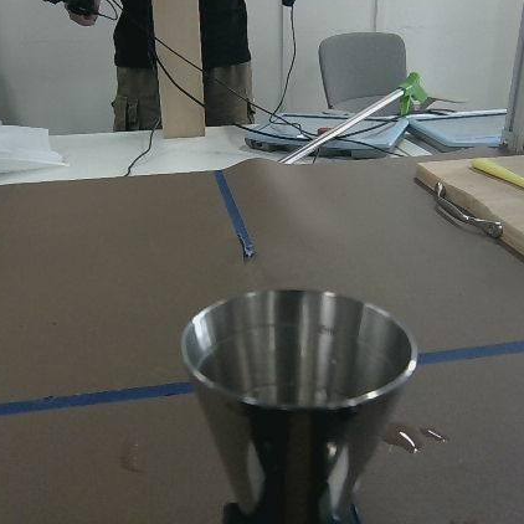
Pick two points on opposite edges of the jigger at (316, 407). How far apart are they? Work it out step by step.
True size ≈ 5.5 cm
Endpoints: (203, 407), (391, 407)
Apparent size = 391 - 203 = 188 px
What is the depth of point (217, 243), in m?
0.493
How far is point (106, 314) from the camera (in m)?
0.391
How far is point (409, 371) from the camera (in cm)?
17.0
